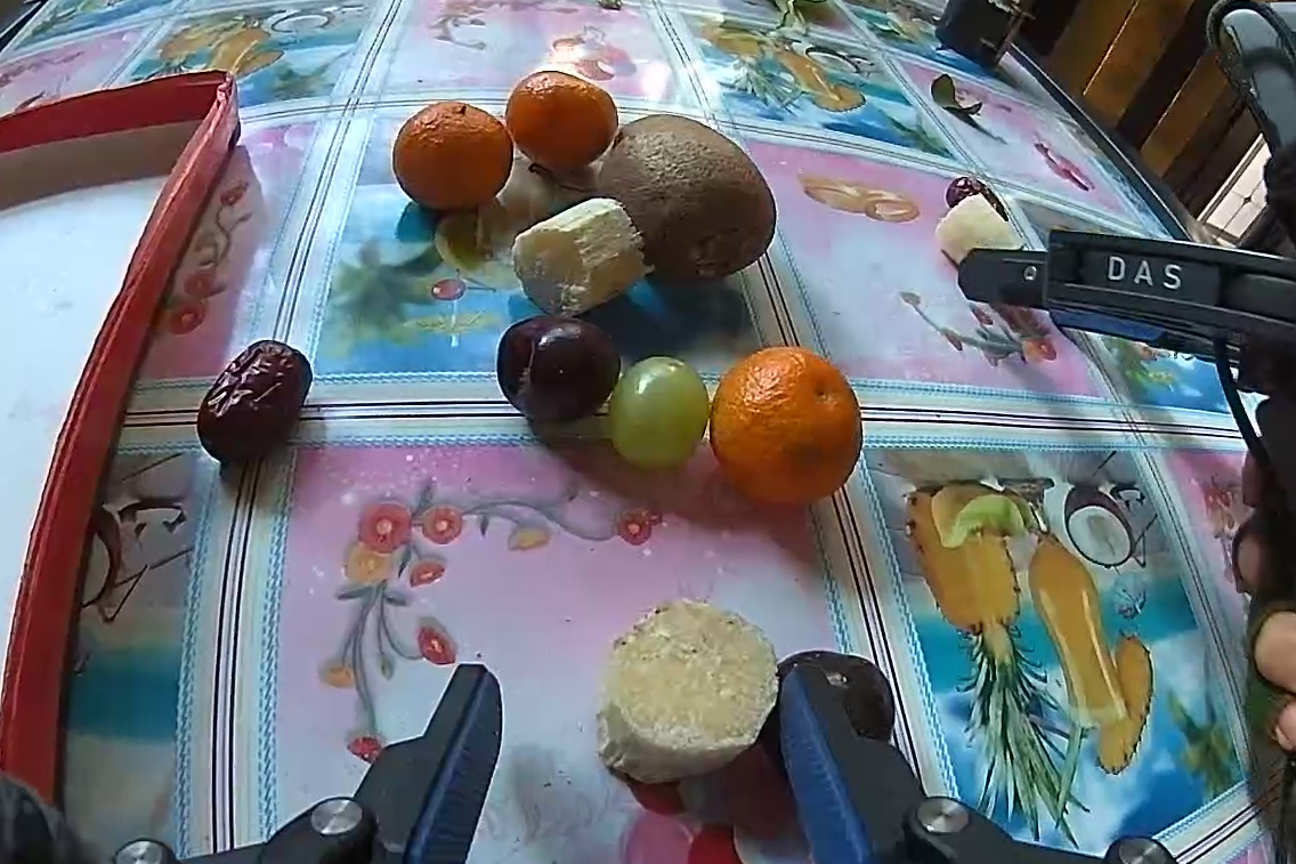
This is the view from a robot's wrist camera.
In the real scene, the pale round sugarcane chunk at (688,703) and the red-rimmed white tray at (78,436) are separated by 0.134 meters, point to point.
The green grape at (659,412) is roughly 0.022 meters across.
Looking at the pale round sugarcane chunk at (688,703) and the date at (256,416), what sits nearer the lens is the pale round sugarcane chunk.
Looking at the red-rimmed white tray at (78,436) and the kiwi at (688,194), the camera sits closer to the red-rimmed white tray.
